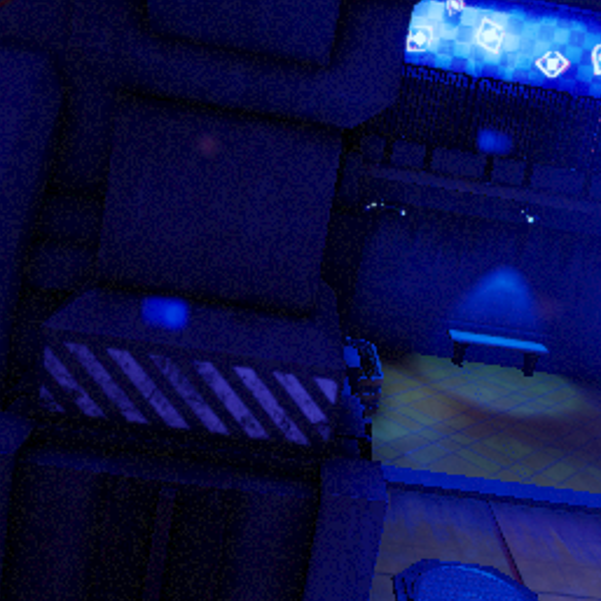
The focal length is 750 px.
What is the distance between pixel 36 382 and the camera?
7.49m

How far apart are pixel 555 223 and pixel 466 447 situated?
664 centimetres

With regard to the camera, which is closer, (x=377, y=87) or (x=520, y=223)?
(x=377, y=87)

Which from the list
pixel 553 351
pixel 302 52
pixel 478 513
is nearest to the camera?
pixel 302 52

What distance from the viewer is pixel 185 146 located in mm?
7056

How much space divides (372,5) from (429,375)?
12.3 metres

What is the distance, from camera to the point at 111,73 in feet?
22.1

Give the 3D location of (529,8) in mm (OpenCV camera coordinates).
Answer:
(7336, -9340, 22419)

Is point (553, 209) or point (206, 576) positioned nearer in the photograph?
point (206, 576)

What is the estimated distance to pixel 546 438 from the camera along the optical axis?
15.3 m

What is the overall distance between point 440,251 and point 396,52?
12007 mm

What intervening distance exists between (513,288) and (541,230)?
1.62 m

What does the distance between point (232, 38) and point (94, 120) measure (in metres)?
3.20

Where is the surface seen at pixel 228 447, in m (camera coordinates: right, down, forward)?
(-0.68, 1.40, 7.65)

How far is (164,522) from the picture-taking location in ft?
23.3

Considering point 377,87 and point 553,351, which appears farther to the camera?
point 553,351

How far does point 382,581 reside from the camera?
1048cm

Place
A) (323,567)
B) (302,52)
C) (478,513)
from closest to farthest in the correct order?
1. (302,52)
2. (323,567)
3. (478,513)

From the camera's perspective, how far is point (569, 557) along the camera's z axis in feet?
38.1

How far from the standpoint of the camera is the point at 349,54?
6557 mm

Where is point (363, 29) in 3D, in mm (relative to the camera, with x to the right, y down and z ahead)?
(585, -2465, 6487)

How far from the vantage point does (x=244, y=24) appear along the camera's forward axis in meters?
6.30

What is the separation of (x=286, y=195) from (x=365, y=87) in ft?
4.24
